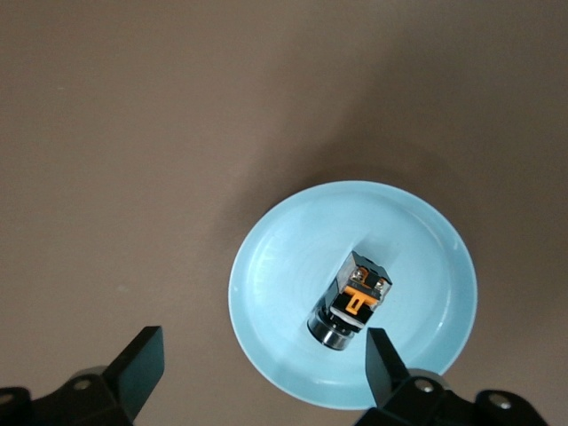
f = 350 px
Q: Is the spot at (375, 366) further back in the scene than the blue plate at pixel (275, 293)?
A: no
Q: Tell me the distance from the camera to the spot at (491, 278). Round it.
A: 26 cm
Q: what is distance of the spot at (77, 293) to the camera
Round it.
A: 29 cm
Q: Depth reading at the spot at (81, 216)? Round it.
A: 28 cm
Q: Distance of the blue plate at pixel (275, 293) relative to the spot at (81, 216)? Round it.
A: 17 cm
Q: What's the range from the camera to the spot at (191, 225)? Round it.
A: 27 cm
Q: Estimate, in the real 3D scene, the distance from the spot at (524, 270) to the spot at (375, 366). Round it.
A: 19 cm
Q: Is the spot at (524, 270) nearer than 11 cm to the camera or not?
A: no
